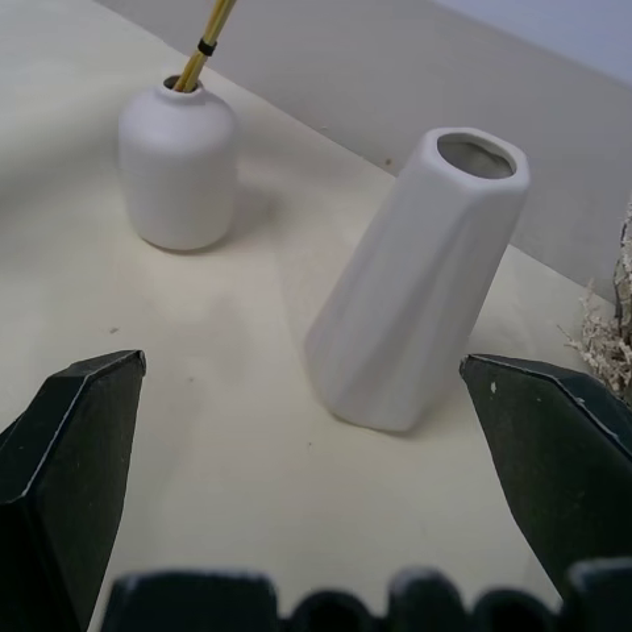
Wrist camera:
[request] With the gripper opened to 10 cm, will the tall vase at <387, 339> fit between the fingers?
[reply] yes
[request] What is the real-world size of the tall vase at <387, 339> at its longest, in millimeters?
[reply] Best guess, 152 mm.
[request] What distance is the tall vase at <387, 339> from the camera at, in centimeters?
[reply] Looks like 23.8 cm.
